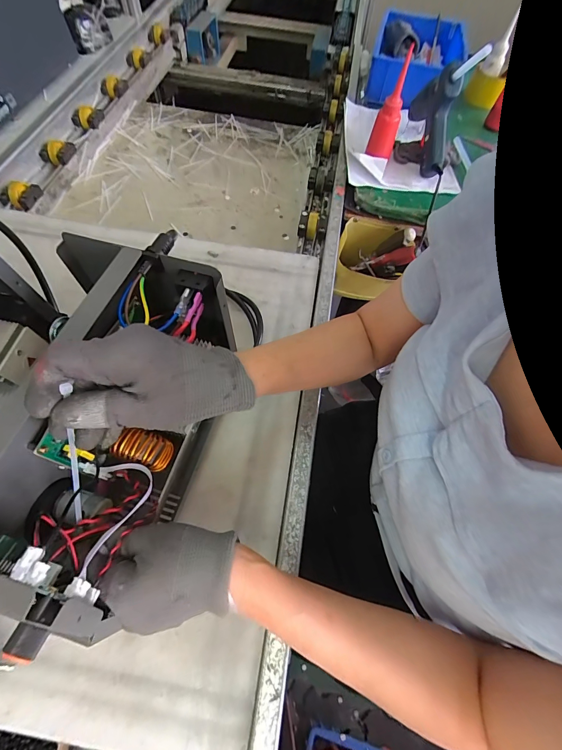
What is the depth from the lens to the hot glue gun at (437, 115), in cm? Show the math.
Edge pixels: (487, 44), (432, 177)
Real size across the view ~ 25.5 cm
Size in pixels = sqrt((487 - 432)**2 + (177 - 44)**2) = 144 px
Focal length ~ 330 px
Depth = focal length * real size / size in pixels = 330 * 25.5 / 144 = 58.4 cm
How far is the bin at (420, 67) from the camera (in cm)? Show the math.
Edge pixels: (372, 56), (467, 56)
Real size across the view ~ 22.7 cm
Size in pixels = 467 - 372 = 95 px
Depth = focal length * real size / size in pixels = 330 * 22.7 / 95 = 78.9 cm
